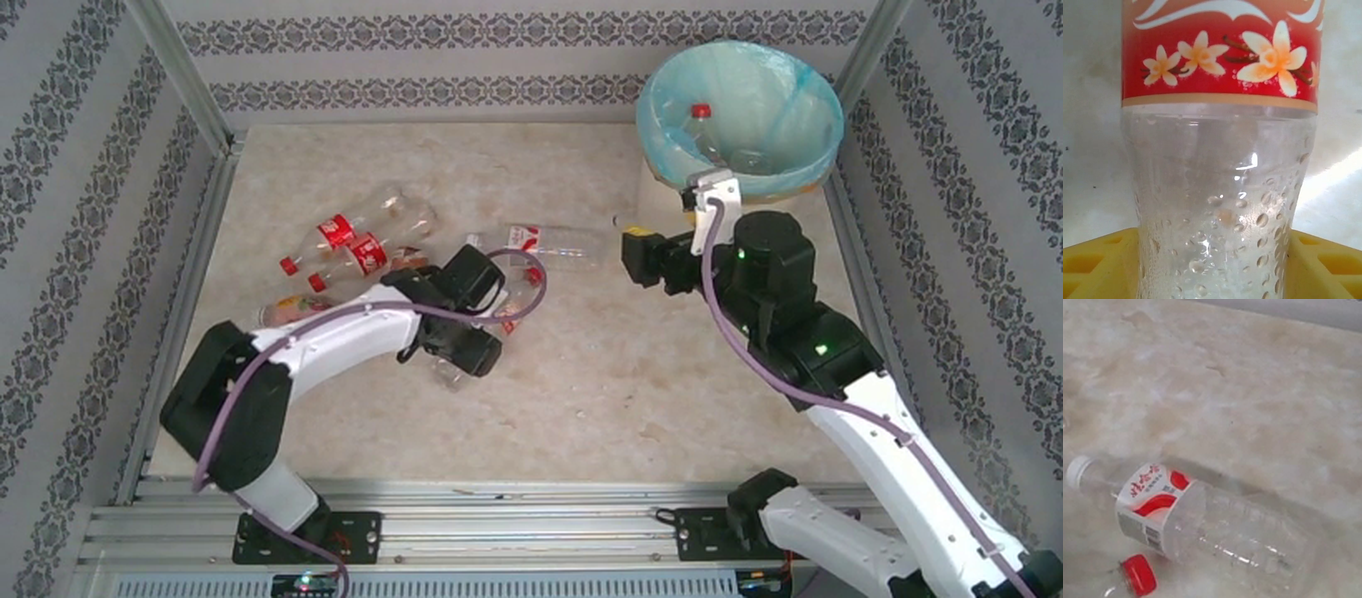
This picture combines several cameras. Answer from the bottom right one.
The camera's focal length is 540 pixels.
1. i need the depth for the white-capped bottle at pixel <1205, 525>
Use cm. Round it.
43 centimetres
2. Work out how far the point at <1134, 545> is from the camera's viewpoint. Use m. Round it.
0.48 metres
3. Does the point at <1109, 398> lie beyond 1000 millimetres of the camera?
no
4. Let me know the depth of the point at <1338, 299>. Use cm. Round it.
62 centimetres
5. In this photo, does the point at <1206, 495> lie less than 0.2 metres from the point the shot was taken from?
no
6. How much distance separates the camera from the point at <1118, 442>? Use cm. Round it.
56 centimetres
